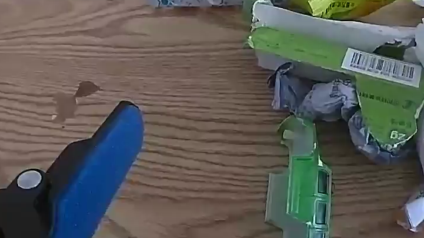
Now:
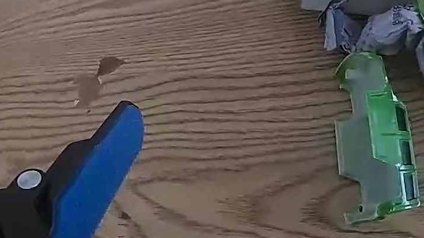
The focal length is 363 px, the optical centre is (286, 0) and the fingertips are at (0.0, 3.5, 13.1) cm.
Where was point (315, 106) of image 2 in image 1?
[255, 156]
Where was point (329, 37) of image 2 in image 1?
[275, 97]
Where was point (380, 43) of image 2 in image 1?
[318, 111]
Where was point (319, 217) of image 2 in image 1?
out of view
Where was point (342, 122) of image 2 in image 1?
[276, 175]
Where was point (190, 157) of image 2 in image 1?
[140, 182]
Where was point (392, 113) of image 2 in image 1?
[315, 176]
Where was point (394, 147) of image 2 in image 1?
[309, 207]
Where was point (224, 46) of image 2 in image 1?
[185, 88]
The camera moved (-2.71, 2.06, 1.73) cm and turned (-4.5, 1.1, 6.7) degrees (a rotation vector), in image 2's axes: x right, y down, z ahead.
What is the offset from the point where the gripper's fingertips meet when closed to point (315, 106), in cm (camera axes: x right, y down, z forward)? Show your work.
Match in image 1: (255, 156)
Lens distortion: large, but it has little effect on this depth
With the camera's turn undone = (255, 156) rotated by (4.5, -1.1, -6.7) degrees = (265, 126)
Disparity in x = 265 − 315 = -50 px
Pixels from centre = 265 − 286 = -21 px
Depth = (focal length × move right − pixels from centre × move ahead) ÷ disparity = (363 × (-2.71) − (-21) × 1.73) ÷ (-50) = (-983.73 − (-36.33)) ÷ (-50) = -947.4 ÷ (-50) = 18.9 cm
Right of the camera ≈ 1.6 cm
Down from the camera ≈ 5.7 cm
From the fingertips = (right, down, depth) − fingertips = (1.6, 5.7, 18.9) − (0.0, 3.5, 13.1) = (1.6, 2.2, 5.8) cm
Would closing now pinch that exact spot? no
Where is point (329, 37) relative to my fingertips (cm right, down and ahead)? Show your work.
Match in image 1: (275, 97)
Lens distortion: small
With the camera's turn undone = (275, 97) rotated by (4.5, -1.1, -6.7) degrees = (278, 68)
Disparity in x = 278 − 329 = -51 px
Pixels from centre = 278 − 286 = -8 px
Depth = (focal length × move right − pixels from centre × move ahead) ÷ disparity = (363 × (-2.71) − (-8) × 1.73) ÷ (-51) = (-983.73 − (-13.84)) ÷ (-51) = -969.89 ÷ (-51) = 19.0 cm
Right of the camera = (x − centre x) × depth ÷ focal length = (329 − 286) × 19.0 ÷ 363 = 2.3 cm
Down from the camera = (y − centre y) × depth ÷ focal length = (37 − 0) × 19.0 ÷ 363 = 1.9 cm
From the fingertips = (right, down, depth) − fingertips = (2.3, 1.9, 19.0) − (0.0, 3.5, 13.1) = (2.3, -1.6, 5.9) cm
Would closing now pinch that exact spot? no
